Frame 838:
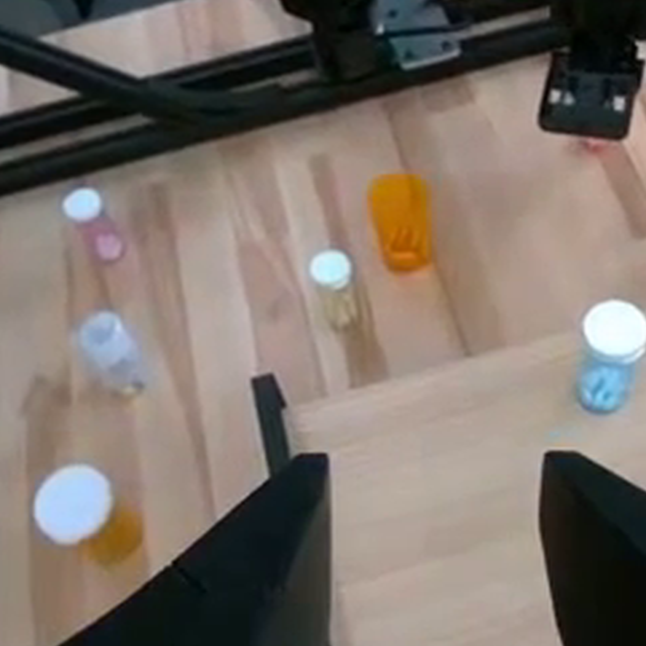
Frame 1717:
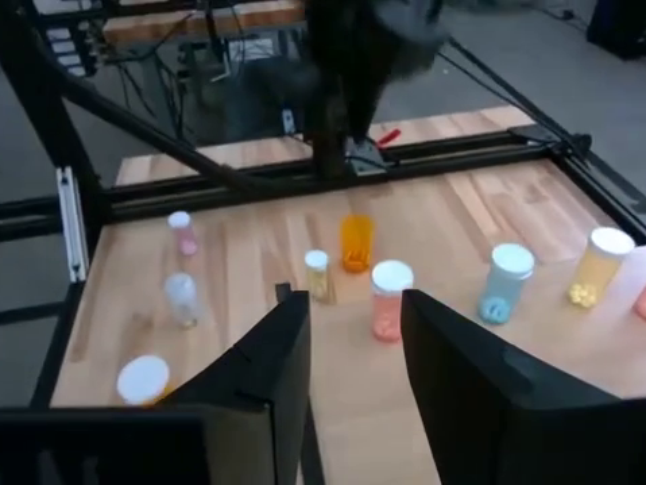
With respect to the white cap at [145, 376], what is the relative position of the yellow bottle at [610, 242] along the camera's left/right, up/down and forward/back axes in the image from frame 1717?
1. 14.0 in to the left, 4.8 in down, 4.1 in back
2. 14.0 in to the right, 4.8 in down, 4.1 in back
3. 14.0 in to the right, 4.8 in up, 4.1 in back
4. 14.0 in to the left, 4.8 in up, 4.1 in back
3. 14.0 in to the right, 4.8 in up, 4.1 in back
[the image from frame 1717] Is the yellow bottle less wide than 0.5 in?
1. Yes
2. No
2. No
